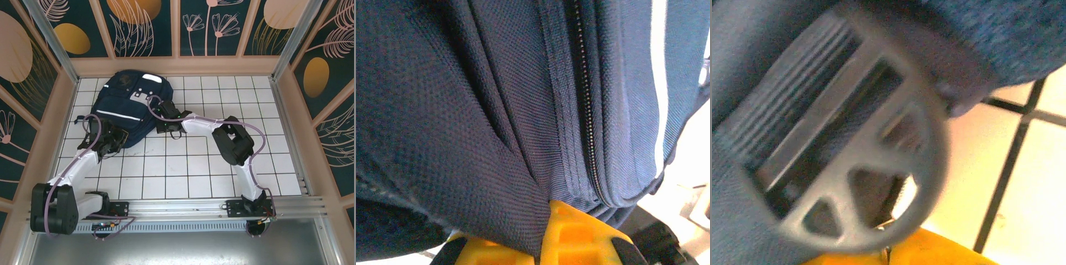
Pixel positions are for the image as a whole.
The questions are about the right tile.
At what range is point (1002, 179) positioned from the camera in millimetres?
113

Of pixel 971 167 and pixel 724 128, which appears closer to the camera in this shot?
pixel 724 128

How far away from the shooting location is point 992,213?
113 mm

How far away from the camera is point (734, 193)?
0.058 meters

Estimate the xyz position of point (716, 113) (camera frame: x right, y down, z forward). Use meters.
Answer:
(-0.034, -0.004, 0.055)

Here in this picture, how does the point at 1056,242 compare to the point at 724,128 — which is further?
the point at 1056,242

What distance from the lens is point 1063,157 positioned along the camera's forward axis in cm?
10.6

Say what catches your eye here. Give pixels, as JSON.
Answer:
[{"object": "grey ribbed plastic strap buckle", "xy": [846, 167]}]

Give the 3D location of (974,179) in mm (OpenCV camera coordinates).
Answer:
(35, 19, 116)

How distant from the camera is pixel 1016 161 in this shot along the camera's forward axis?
0.364 ft

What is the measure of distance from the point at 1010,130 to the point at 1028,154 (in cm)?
1.1

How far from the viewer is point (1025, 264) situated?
0.350ft

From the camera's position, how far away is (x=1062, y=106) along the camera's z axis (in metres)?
0.108

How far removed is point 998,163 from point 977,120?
0.019 m

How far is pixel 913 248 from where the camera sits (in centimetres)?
7.2
